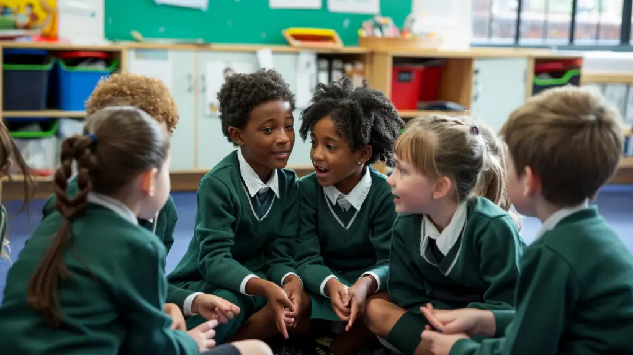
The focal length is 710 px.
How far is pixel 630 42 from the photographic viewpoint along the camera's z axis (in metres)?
5.21

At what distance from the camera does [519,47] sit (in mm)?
5055

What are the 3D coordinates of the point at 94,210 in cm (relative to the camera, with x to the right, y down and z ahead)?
(-36, 5, 115)

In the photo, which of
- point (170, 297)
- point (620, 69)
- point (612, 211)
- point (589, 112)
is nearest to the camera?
point (589, 112)

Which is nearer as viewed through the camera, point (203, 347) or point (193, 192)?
point (203, 347)

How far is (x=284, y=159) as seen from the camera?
1.87 meters

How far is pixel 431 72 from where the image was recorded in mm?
4434

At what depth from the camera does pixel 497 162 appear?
1675 millimetres

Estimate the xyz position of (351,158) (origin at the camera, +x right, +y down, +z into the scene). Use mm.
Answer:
(92, -50, 1857)

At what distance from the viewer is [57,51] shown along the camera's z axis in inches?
148

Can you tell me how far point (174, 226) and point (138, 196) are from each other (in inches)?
23.9

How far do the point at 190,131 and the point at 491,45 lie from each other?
7.67ft

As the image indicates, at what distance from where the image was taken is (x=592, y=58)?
16.0 ft

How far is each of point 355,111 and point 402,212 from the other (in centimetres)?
38

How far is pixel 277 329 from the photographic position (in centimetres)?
183

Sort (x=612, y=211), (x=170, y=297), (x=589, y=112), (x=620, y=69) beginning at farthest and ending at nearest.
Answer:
(x=620, y=69) > (x=612, y=211) > (x=170, y=297) > (x=589, y=112)

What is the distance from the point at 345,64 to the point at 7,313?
10.9 ft

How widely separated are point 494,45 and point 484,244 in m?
3.83

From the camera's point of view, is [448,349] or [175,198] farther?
[175,198]

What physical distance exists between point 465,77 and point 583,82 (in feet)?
2.85

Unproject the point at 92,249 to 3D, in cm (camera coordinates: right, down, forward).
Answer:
(-35, 11, 111)

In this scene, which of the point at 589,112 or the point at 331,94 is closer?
the point at 589,112

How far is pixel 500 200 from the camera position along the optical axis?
177 centimetres
